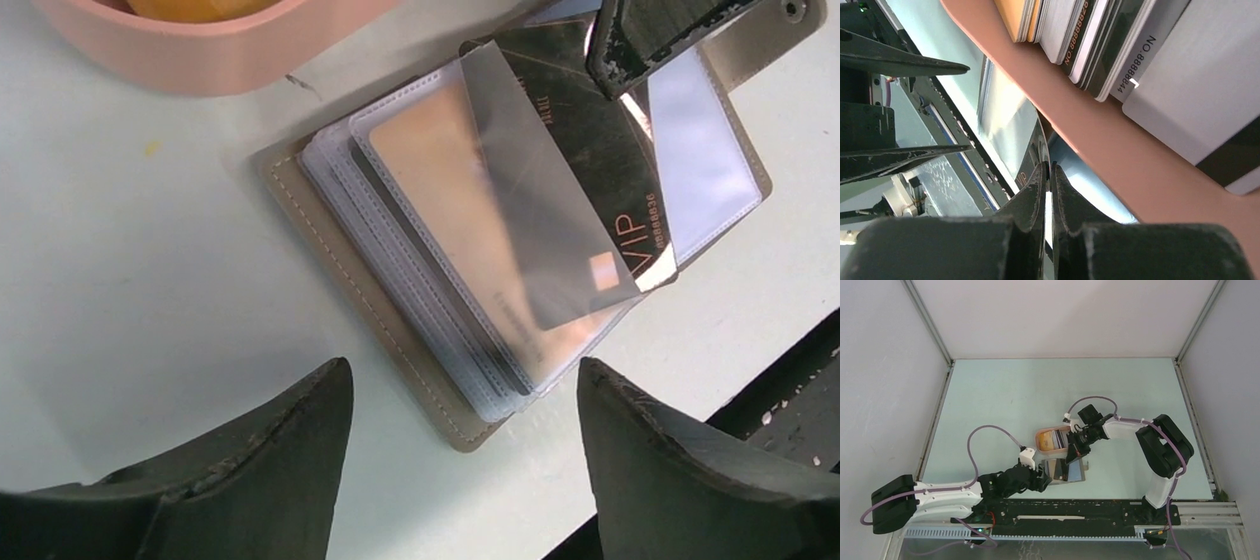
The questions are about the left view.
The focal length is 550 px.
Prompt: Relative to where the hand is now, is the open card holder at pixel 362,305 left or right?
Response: left

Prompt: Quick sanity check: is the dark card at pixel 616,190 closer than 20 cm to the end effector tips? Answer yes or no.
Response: yes

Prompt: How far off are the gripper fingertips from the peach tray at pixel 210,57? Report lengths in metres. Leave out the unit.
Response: 0.10

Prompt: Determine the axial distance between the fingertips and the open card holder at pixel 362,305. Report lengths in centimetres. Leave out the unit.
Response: 2

